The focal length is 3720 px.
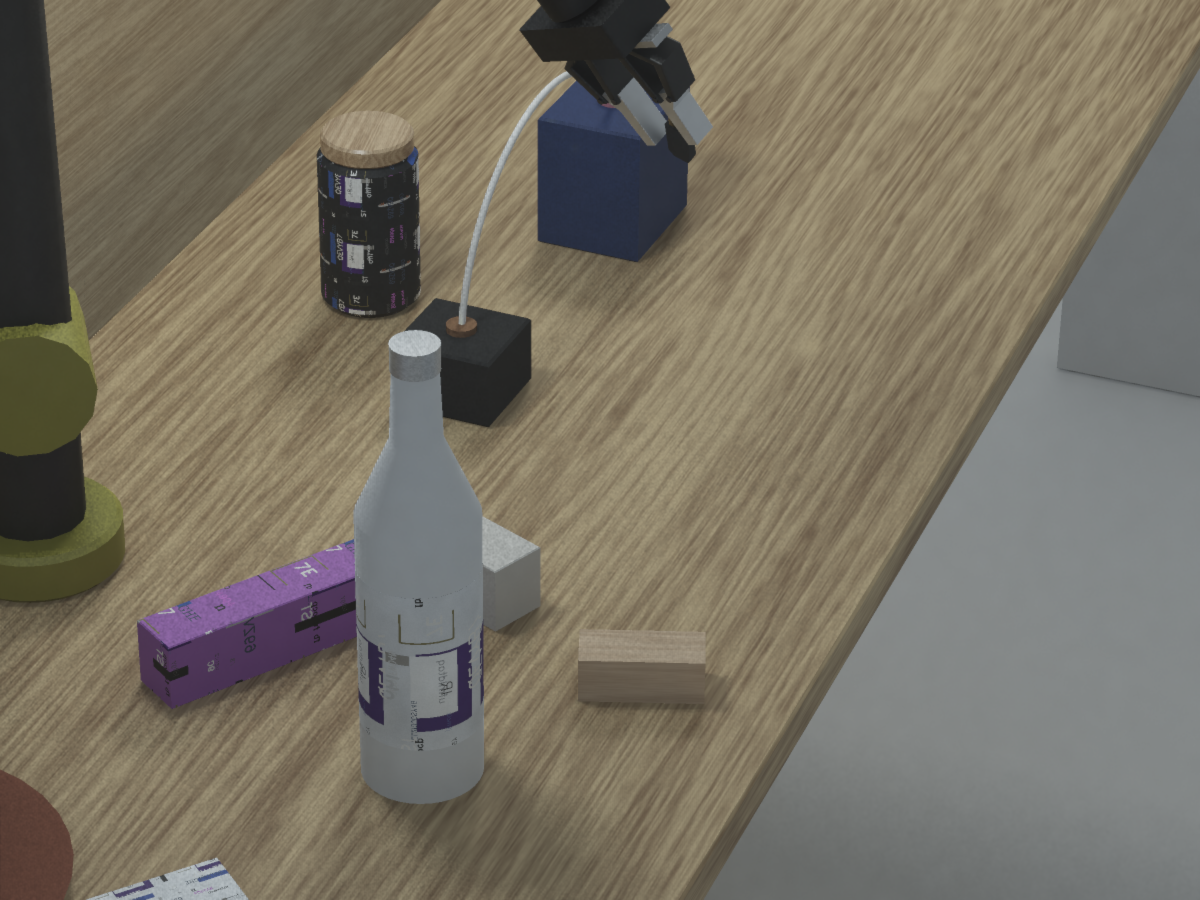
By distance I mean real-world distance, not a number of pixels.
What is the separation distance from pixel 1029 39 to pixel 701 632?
0.995 m

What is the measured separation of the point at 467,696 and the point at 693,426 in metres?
0.461

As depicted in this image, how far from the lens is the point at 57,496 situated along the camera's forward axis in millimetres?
2427

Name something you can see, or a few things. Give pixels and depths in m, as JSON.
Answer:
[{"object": "box", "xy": [249, 627], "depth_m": 2.346}, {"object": "bottle", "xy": [419, 597], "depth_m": 2.178}]

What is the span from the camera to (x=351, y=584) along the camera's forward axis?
238.4 centimetres

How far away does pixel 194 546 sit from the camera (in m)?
2.497

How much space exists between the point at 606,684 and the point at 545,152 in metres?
0.610

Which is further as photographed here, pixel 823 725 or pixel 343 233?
pixel 823 725

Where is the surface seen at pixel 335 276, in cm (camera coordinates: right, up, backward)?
(-19.6, 12.8, -274.8)

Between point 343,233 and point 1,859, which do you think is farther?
point 343,233

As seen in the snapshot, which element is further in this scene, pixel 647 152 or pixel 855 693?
pixel 855 693

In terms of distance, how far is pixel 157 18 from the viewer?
294.5cm

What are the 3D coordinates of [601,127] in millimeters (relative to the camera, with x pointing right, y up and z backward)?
(1, 243, -2796)

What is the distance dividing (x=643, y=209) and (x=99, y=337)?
42.3cm

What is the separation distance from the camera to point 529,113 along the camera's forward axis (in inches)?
104.04

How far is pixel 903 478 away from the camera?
258.0 centimetres

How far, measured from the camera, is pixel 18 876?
7.140 ft

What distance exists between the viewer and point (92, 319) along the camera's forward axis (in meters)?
2.946
